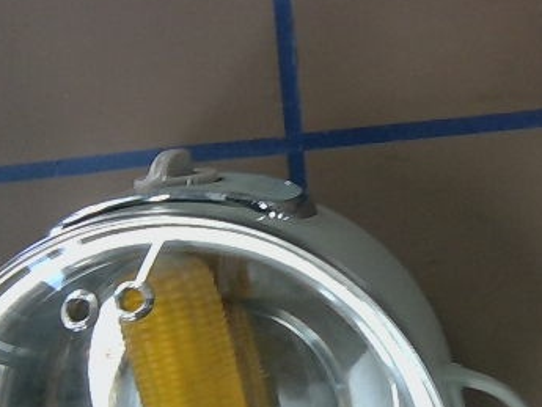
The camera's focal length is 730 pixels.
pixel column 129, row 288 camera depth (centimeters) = 33.0
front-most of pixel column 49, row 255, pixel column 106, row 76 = pixel column 49, row 255
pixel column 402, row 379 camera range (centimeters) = 29.4
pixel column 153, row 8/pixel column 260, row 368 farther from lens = pixel column 153, row 8
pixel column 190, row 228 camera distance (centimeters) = 30.1
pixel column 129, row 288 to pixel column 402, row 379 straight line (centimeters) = 12.7
